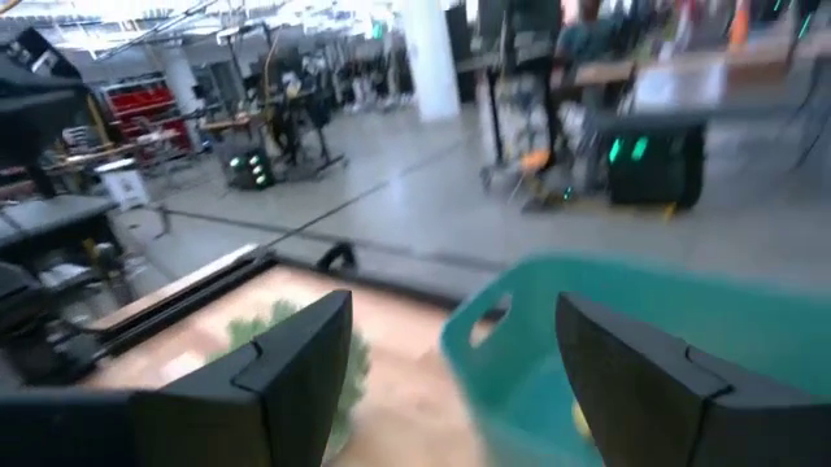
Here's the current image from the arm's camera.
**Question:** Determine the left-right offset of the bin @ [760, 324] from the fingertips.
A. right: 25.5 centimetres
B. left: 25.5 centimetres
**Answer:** A.

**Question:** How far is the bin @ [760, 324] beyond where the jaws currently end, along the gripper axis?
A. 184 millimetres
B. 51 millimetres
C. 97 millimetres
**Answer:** A.

